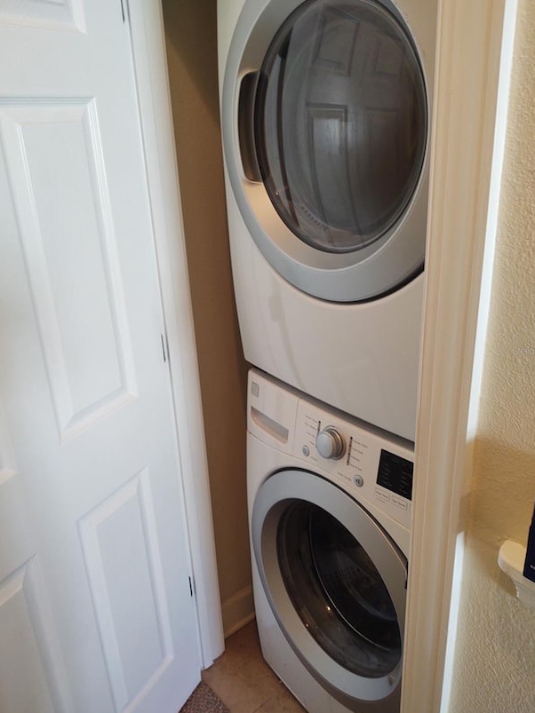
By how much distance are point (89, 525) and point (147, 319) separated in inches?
15.5

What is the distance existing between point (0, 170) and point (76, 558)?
2.13 feet

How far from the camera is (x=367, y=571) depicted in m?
1.15

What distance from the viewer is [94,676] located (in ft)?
3.52

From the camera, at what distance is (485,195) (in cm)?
49

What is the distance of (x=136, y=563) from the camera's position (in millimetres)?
1153

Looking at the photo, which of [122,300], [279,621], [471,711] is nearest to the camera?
[471,711]

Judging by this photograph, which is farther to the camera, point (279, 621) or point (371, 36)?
point (279, 621)

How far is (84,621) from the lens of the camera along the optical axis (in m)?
1.03

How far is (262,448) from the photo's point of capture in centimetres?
120

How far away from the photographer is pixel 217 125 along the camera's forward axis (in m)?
1.19

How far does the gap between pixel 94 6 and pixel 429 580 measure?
0.96 meters

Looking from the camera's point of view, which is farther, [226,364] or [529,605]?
[226,364]

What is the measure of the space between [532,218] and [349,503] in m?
0.65

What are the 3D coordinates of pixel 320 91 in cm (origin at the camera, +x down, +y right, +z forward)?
(-40, 8, 85)

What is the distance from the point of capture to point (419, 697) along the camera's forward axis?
2.43ft

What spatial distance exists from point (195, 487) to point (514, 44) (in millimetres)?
1092

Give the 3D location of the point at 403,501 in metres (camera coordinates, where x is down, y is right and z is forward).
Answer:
(0.24, 0.22, 0.91)

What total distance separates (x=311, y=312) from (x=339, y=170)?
0.78ft

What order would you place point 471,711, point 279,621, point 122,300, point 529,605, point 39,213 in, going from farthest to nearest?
point 279,621
point 122,300
point 39,213
point 471,711
point 529,605

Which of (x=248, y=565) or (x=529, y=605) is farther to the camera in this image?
(x=248, y=565)

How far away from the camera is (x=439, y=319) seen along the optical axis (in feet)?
1.82

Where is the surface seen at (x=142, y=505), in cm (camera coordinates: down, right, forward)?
(31, -26, 115)
